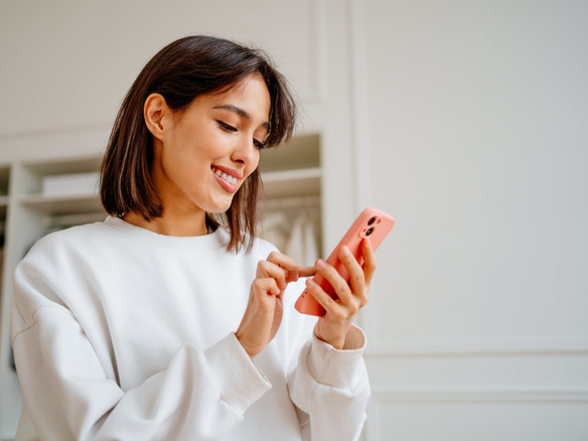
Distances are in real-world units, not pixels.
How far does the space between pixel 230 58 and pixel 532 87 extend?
1.95 m

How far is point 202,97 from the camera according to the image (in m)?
1.05

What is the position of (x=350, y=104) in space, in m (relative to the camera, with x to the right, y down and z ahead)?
(0.25, -0.51, 2.79)

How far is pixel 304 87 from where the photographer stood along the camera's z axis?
2.86 m

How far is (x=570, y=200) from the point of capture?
2.53 meters

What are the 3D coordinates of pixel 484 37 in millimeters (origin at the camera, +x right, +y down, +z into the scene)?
(819, -786, 2744)

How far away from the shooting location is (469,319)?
99.1 inches

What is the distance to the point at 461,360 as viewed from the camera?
97.8 inches

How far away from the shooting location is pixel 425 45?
9.19 feet

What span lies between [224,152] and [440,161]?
1810mm

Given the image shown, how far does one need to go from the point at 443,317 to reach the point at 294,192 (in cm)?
91

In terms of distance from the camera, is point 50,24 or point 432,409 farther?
point 50,24

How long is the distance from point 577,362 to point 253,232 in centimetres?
171

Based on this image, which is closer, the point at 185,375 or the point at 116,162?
the point at 185,375

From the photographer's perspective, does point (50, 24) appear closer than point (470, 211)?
No

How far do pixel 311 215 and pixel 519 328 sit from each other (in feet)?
3.43

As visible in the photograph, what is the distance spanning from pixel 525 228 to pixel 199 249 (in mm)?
1788

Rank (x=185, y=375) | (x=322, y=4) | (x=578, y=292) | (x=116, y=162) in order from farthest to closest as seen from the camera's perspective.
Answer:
(x=322, y=4), (x=578, y=292), (x=116, y=162), (x=185, y=375)

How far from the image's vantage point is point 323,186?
271cm

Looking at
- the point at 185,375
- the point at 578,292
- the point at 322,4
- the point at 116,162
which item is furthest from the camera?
the point at 322,4

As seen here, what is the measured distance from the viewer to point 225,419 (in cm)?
85

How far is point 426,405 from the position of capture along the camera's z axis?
246cm

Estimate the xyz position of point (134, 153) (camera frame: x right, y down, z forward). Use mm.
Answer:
(-286, -120, 1112)
